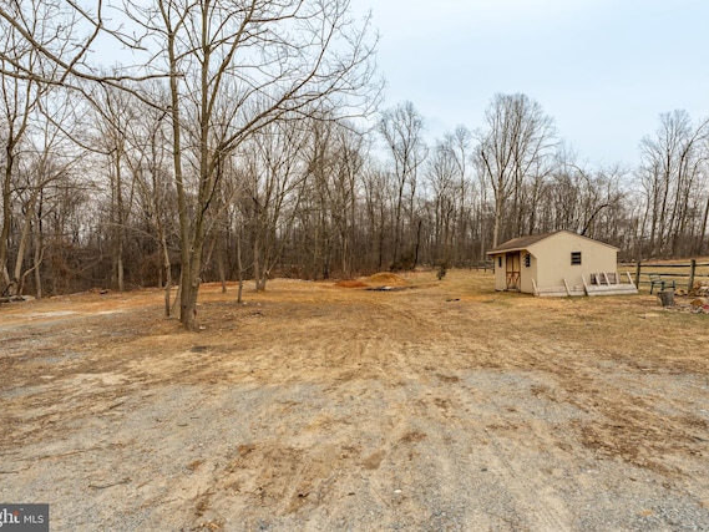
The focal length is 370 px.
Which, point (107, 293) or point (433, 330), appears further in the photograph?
point (107, 293)

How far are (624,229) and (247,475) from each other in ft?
166

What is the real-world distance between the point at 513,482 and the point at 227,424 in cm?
252

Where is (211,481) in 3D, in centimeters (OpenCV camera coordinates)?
(-98, 148, 255)

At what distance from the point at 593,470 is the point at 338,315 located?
342 inches

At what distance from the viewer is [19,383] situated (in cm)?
485

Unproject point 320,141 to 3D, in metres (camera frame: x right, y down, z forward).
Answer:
(-1.76, -6.58, 19.43)

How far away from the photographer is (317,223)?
1228 inches

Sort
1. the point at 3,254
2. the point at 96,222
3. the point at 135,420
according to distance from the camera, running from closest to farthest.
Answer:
the point at 135,420, the point at 3,254, the point at 96,222

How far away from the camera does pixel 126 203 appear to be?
18.6 m

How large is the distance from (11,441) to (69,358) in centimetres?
337

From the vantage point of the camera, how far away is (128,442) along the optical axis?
124 inches

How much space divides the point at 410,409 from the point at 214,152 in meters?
6.41

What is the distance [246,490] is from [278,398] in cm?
180

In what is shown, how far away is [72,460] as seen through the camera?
2.86 meters

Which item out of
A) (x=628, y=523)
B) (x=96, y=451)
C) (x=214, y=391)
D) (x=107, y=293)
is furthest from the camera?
(x=107, y=293)

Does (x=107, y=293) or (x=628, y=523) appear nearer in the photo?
(x=628, y=523)

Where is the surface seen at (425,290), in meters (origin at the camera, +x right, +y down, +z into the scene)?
(3.69, 1.29, 18.93)

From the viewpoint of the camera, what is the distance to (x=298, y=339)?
300 inches

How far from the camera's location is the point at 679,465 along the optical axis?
263 centimetres

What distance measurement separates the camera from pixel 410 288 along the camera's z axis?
68.3ft

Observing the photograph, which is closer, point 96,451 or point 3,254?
point 96,451

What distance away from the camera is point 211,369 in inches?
216
